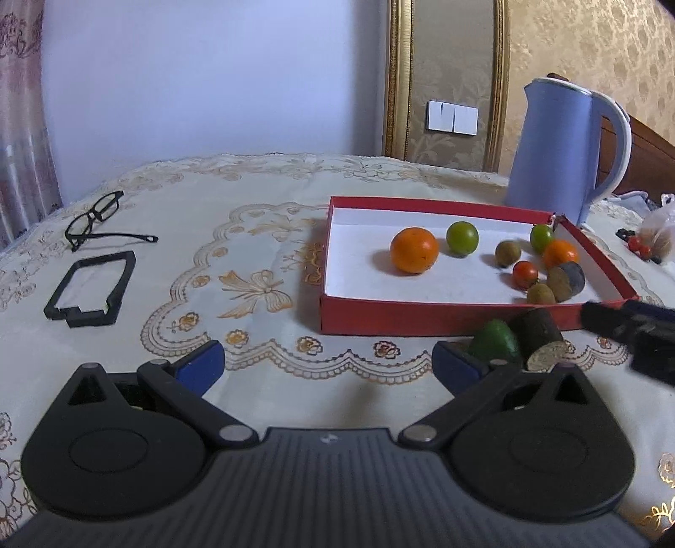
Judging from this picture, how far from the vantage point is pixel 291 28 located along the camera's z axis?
2.401 ft

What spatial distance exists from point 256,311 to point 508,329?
0.604 ft

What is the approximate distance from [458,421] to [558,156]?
45.4 cm

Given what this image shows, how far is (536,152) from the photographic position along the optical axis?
37.1cm

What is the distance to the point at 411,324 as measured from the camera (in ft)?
0.68

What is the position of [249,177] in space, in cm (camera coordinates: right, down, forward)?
(-14.0, -15.8, 52.9)

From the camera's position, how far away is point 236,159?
25.01 inches

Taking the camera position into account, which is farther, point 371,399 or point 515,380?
point 371,399

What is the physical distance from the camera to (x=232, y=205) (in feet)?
1.37

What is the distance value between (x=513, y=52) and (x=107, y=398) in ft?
4.05

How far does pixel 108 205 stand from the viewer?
369 millimetres

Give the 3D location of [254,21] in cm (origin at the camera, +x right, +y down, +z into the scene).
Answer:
(-22.3, -73.2, 70.7)

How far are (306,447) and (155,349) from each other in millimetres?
189

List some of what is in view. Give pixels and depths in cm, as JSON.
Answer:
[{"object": "small tomato", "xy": [525, 274], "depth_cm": 25.3}, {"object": "green avocado", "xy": [495, 347], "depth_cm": 18.1}, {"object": "green fruit", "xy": [462, 237], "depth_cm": 29.5}, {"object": "red box", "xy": [422, 321], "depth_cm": 20.5}, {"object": "blue kettle", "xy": [557, 148], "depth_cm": 34.0}, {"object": "dark cut log", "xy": [542, 339], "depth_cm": 17.1}]

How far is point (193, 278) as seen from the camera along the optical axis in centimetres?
27.3

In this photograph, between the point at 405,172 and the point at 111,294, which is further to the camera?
the point at 405,172

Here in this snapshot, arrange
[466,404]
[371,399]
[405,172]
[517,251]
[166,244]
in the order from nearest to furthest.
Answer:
[466,404] → [371,399] → [517,251] → [166,244] → [405,172]

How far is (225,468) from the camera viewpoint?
49 millimetres
